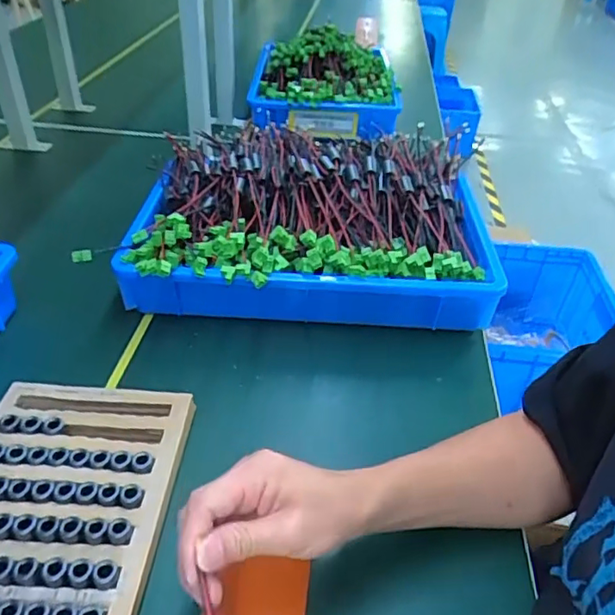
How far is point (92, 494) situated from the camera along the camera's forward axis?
1.464 ft

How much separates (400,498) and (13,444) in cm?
32.3

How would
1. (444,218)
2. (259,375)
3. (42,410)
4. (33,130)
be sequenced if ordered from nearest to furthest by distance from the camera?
1. (42,410)
2. (259,375)
3. (444,218)
4. (33,130)

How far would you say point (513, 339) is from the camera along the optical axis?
1307mm

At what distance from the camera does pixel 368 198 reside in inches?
27.29

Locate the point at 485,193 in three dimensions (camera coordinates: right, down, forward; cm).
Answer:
(70.2, -45.0, 223.6)

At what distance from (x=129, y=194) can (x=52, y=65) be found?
388 mm

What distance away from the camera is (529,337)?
1.272m

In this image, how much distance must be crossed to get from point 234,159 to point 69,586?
19.58 inches

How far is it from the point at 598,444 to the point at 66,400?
1.448 feet

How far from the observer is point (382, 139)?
789 mm

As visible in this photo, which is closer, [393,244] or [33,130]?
[393,244]

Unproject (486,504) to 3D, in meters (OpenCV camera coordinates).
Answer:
(0.136, 0.149, 0.430)

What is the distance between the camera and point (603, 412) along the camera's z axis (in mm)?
357

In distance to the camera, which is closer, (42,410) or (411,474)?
(411,474)

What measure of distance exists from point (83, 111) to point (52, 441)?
0.747m

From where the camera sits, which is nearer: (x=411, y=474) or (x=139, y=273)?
(x=411, y=474)

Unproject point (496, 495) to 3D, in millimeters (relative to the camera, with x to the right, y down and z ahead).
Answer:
(143, 143, 429)

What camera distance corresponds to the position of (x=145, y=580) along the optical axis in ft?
1.345

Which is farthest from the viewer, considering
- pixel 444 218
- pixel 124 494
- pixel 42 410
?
pixel 444 218

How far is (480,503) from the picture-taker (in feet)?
1.407

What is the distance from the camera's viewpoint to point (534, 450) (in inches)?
17.30

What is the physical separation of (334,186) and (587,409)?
41.6cm
